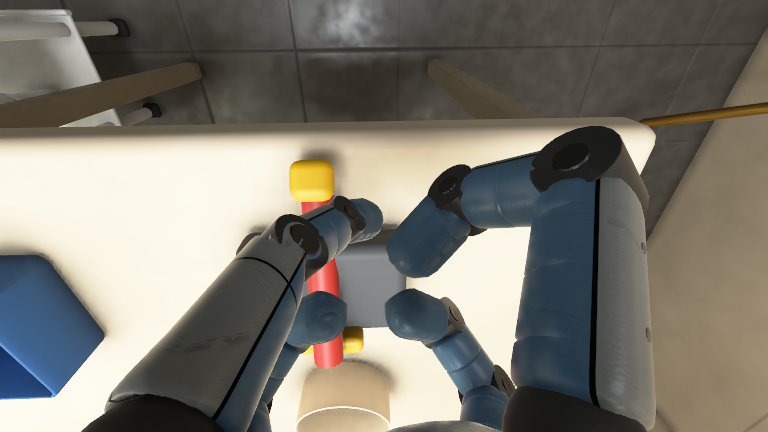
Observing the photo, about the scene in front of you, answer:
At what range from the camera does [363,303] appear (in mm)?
271

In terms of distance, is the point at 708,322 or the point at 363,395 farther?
the point at 708,322

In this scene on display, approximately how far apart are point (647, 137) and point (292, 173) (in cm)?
26.8

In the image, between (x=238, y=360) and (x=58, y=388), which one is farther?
(x=58, y=388)

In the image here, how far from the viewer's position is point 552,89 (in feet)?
3.205

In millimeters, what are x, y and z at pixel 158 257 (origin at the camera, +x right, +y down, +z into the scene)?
(-206, 38, 281)

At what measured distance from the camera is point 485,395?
0.371ft

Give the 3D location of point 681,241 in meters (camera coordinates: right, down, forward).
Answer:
(1.133, 0.097, 1.170)

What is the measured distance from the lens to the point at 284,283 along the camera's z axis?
6.6 cm

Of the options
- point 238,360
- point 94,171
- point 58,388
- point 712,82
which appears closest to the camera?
point 238,360

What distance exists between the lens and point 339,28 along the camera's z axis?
0.870m

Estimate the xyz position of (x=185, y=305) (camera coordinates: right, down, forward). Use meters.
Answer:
(-0.204, 0.092, 0.315)

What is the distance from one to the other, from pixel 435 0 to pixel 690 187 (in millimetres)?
1138

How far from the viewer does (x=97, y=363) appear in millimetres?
363

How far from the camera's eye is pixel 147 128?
0.245 metres

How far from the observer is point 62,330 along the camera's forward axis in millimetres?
286

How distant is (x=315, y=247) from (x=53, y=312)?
13.88 inches

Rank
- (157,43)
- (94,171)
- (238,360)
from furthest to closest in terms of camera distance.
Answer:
(157,43) > (94,171) > (238,360)

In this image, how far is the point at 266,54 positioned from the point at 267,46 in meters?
0.022

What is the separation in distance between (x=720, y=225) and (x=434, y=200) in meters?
1.464

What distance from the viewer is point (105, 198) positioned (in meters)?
0.247

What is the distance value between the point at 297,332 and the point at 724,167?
148.8 cm
